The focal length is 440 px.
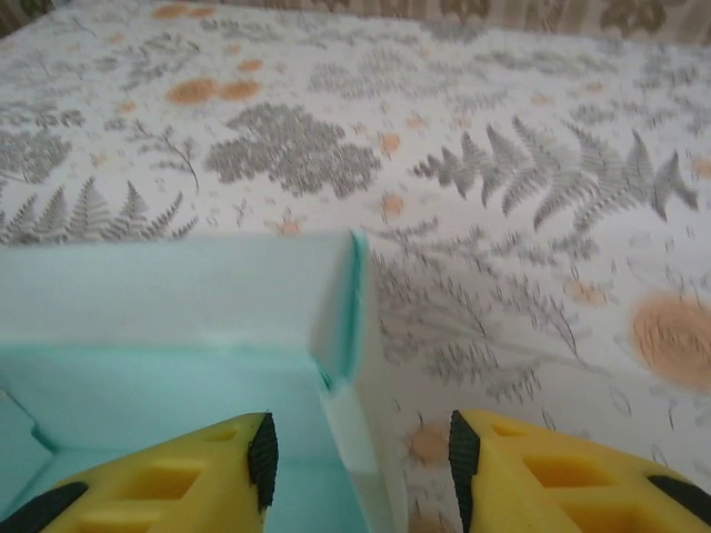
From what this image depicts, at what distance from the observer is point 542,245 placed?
0.22 meters

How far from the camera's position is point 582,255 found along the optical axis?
0.710 ft

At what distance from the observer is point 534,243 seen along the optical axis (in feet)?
0.73

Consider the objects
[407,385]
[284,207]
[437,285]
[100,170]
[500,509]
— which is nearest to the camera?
[500,509]

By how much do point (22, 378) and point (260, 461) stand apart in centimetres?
11.3

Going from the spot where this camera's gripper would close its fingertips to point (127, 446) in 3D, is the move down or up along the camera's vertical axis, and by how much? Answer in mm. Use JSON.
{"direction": "down", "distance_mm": 34}

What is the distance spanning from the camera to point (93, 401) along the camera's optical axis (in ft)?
0.49

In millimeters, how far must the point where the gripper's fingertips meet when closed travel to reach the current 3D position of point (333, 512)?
75

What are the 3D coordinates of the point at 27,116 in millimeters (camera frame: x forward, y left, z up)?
(352, 272, 123)

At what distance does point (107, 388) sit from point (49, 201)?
20.2 cm

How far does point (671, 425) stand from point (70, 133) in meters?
0.41

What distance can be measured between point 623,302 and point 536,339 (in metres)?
0.05

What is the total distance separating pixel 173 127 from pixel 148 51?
0.14 metres

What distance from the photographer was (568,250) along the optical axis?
22.0 cm

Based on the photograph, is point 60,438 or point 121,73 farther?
point 121,73

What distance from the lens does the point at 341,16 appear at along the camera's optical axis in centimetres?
41.3

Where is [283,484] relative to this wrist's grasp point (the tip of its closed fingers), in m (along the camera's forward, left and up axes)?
(0.061, 0.028, -0.043)

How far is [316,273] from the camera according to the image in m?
0.08

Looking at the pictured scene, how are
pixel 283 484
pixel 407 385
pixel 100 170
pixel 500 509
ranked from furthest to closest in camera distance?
pixel 100 170, pixel 407 385, pixel 283 484, pixel 500 509

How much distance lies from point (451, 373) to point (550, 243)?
91 mm

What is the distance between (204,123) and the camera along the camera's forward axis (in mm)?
320

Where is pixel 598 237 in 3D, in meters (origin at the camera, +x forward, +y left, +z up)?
(0.223, -0.124, 0.015)

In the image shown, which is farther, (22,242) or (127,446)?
(22,242)

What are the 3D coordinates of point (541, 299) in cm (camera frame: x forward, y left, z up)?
(20.4, -8.6, -1.6)

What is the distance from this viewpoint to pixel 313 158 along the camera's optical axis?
28.3 centimetres

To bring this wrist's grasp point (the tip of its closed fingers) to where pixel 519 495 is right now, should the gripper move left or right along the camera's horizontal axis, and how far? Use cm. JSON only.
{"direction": "right", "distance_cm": 2.1}

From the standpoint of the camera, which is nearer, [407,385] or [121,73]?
[407,385]
